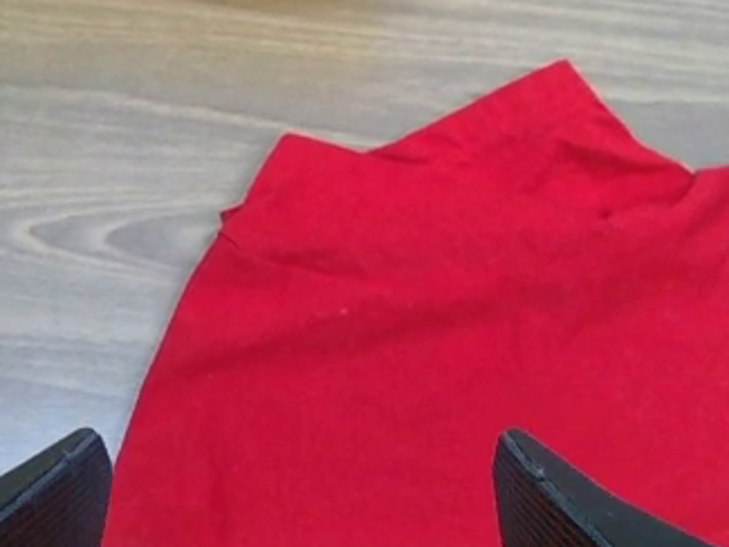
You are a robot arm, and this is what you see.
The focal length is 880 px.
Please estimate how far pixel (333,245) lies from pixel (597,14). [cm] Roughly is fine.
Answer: 17cm
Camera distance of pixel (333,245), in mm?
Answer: 328mm
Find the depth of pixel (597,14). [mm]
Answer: 398mm
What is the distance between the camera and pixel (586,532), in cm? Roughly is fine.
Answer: 10cm
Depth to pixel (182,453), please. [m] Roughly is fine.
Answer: 0.29m
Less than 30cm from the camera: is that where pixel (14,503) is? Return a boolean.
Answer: True
